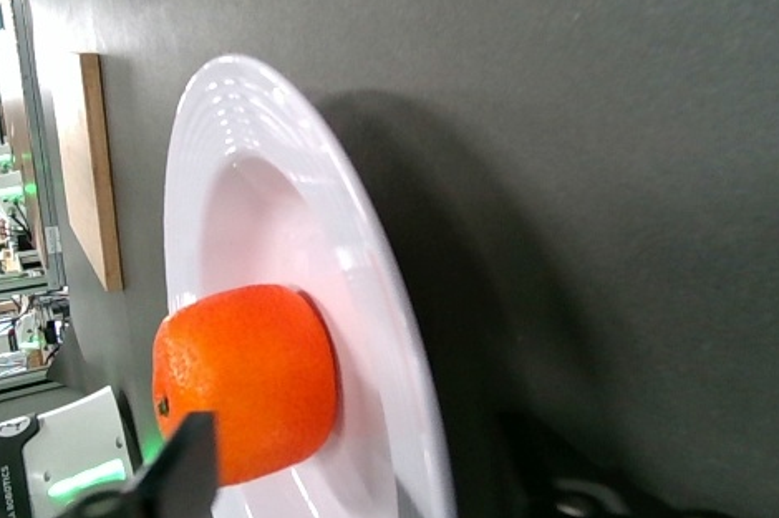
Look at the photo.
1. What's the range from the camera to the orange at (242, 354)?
8.0 inches
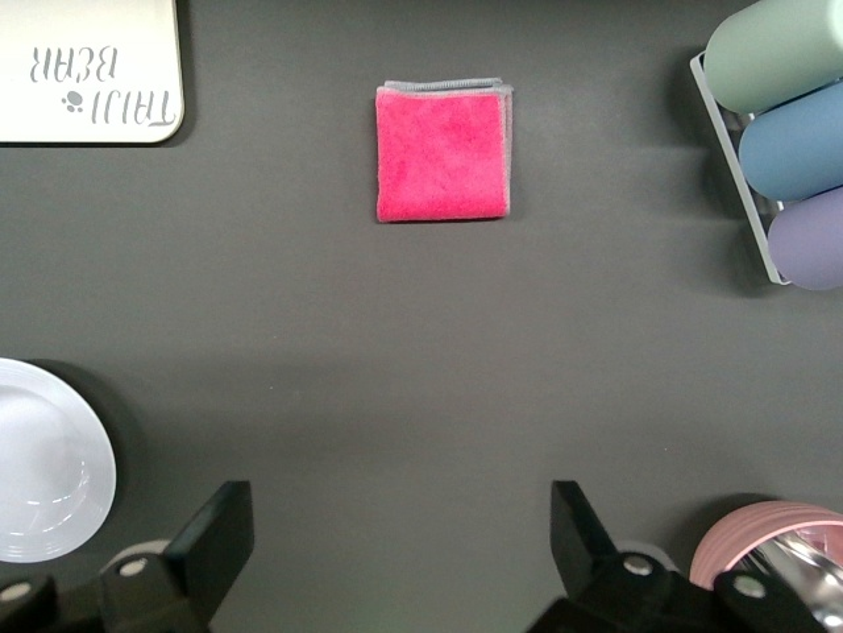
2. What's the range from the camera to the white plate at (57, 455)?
20.8 inches
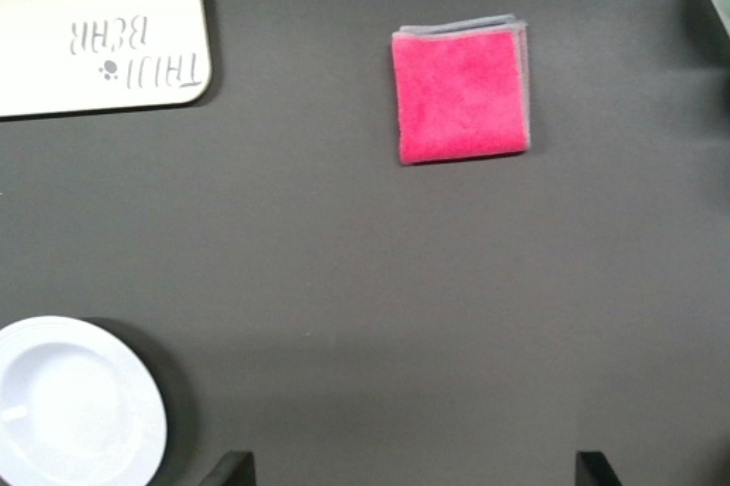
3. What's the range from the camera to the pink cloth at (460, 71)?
19.5 inches
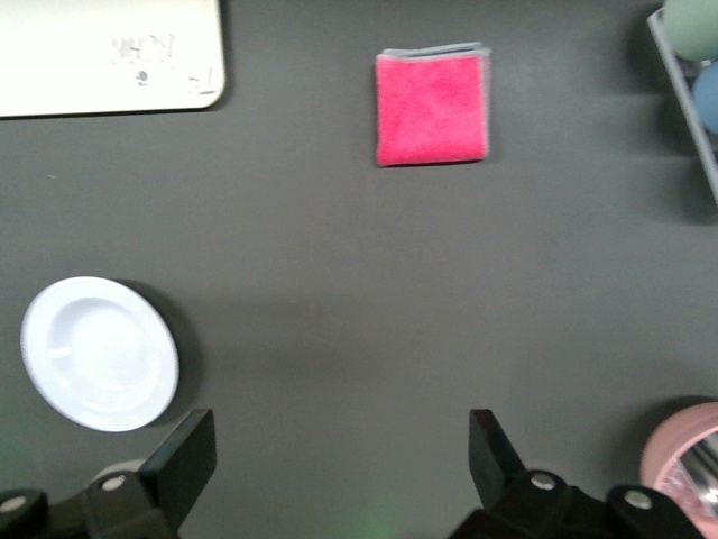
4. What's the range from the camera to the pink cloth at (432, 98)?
18.5 inches
